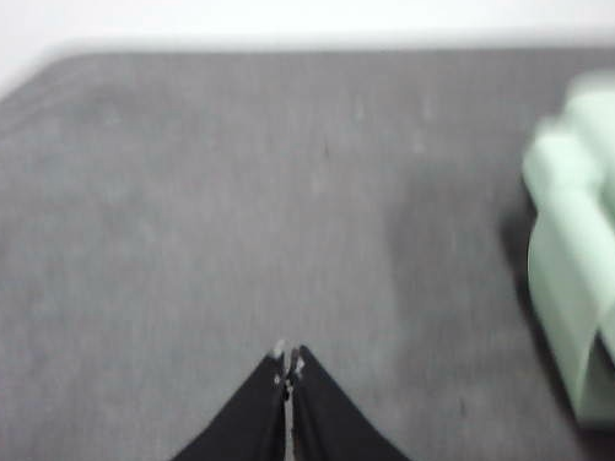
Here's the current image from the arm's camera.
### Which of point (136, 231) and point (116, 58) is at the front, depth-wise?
Point (136, 231).

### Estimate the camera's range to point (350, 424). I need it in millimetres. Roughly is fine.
Approx. 98mm.

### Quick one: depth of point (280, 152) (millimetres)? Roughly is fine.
Approx. 463mm.

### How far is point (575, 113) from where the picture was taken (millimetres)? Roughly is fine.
Approx. 306mm.

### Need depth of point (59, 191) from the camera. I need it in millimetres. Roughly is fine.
Approx. 420mm.

